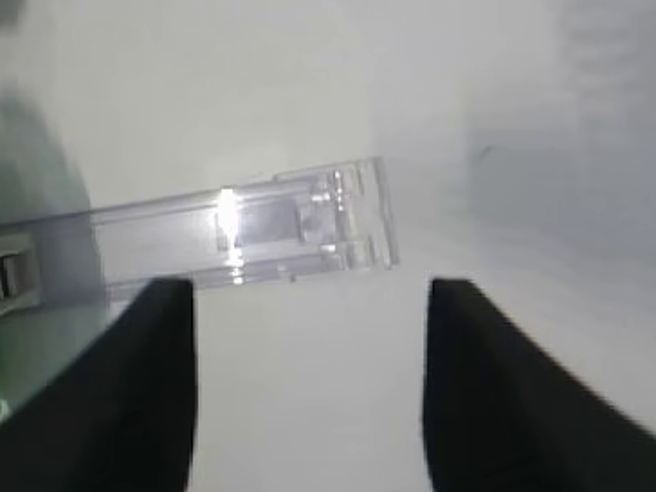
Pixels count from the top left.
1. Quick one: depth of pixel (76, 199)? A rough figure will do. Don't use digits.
Thirty-two centimetres
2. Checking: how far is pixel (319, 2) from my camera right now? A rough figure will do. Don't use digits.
Thirty centimetres
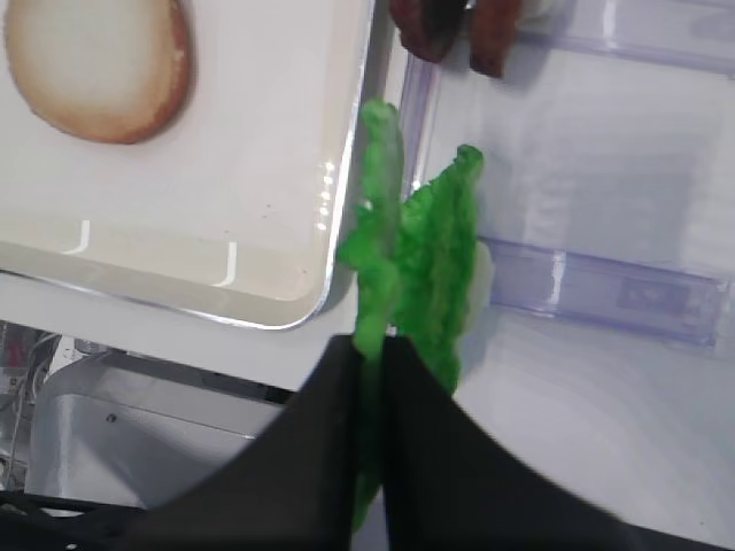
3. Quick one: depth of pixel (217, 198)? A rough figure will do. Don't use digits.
Thirty centimetres
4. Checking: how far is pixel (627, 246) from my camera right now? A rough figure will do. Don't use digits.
Twenty-seven centimetres
